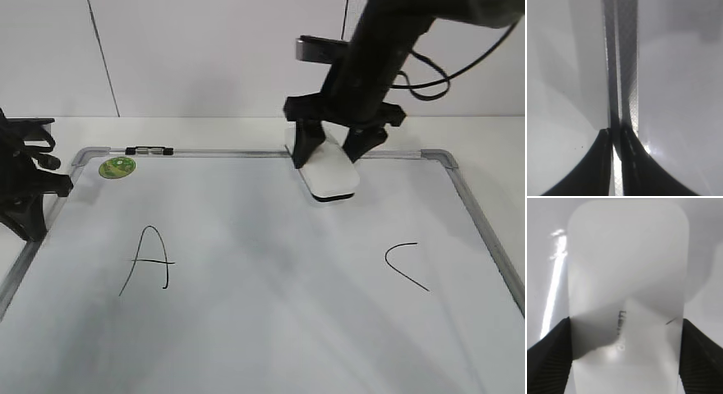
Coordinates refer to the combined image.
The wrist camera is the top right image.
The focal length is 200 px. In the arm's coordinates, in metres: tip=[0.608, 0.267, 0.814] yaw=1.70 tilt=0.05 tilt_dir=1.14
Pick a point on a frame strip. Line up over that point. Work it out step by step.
Frame strip: pixel (627, 61)
Spot straight below the gripper: (616, 140)
Offset right in the image: about 0.006 m
Offset up in the image: about 0.053 m
Image right, in the arm's axes = (cos(yaw), sin(yaw)) = (cos(1.70), sin(1.70)) = (-0.129, 0.992)
Image up, in the arm's axes = (-sin(yaw), cos(yaw)) = (-0.992, -0.129)
Move = offset right * image right + offset up * image up = 0.006 * (-0.129, 0.992) + 0.053 * (-0.992, -0.129) = (-0.053, -0.001) m
Goal = tip + move = (0.608, 0.267) + (-0.053, -0.001) = (0.555, 0.266) m
Length of the move = sqrt((-0.053)^2 + (-0.001)^2) = 0.053 m
Lined up to begin with (within 0.02 m)? 0.053 >= 0.02, so no
